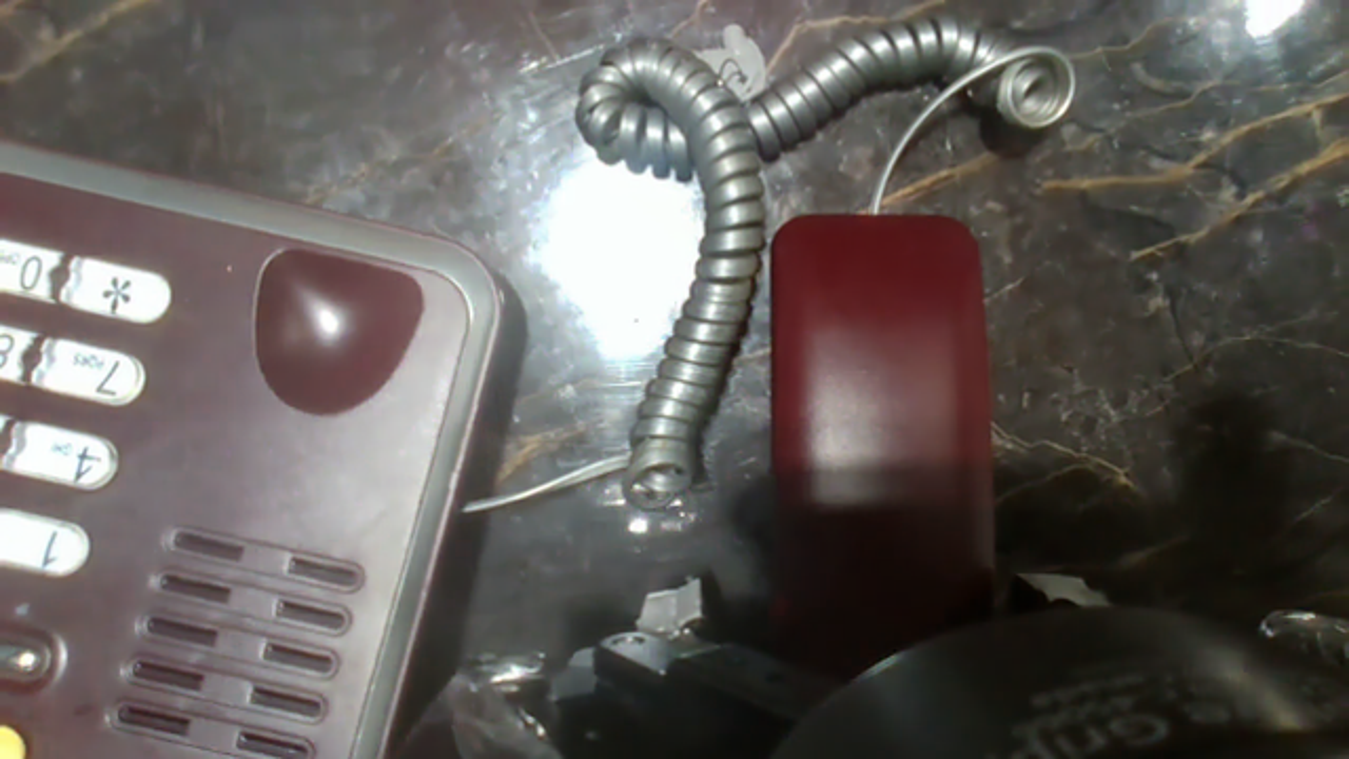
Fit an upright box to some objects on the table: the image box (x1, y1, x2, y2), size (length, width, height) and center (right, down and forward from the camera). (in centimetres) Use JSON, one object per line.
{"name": "gray coiled telephone cord", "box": [468, 15, 1075, 510], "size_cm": [16.2, 8.4, 3.0], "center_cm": [0.8, -4.0, 22.4]}

